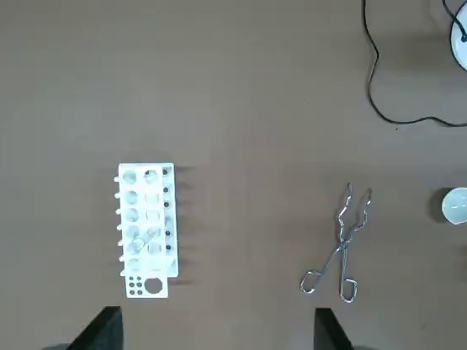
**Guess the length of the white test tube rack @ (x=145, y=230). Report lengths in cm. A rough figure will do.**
Approximately 22 cm.

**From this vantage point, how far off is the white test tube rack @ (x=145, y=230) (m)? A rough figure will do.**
Approximately 0.53 m.

